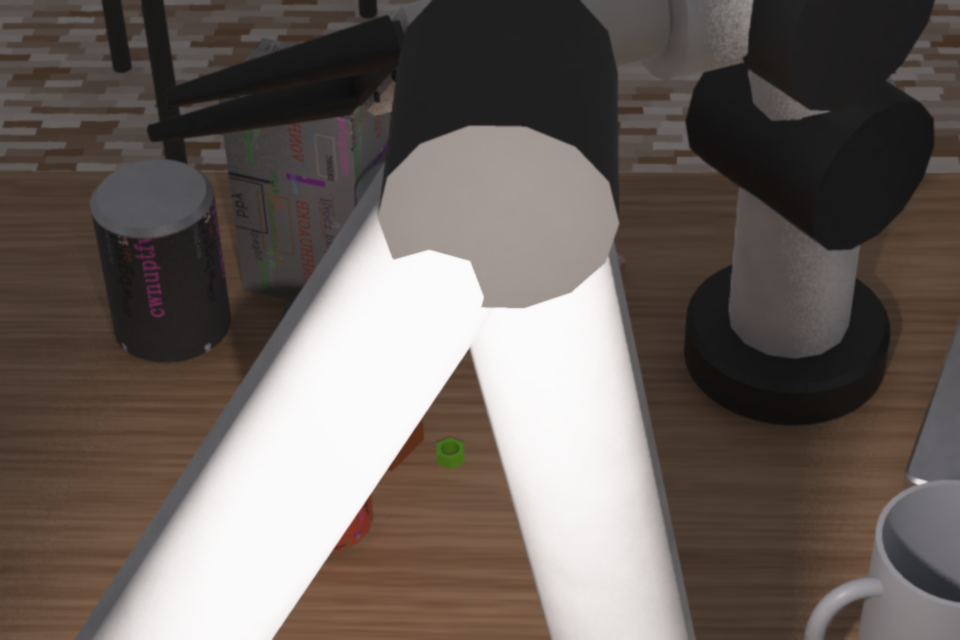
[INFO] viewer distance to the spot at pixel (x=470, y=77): 59 cm
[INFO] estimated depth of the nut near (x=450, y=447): 120 cm
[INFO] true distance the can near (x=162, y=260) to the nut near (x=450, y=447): 20 cm
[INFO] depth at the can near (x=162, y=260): 121 cm
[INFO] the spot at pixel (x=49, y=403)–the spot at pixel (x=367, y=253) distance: 68 cm
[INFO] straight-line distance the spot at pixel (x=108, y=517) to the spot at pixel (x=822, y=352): 43 cm
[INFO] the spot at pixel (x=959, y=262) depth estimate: 132 cm
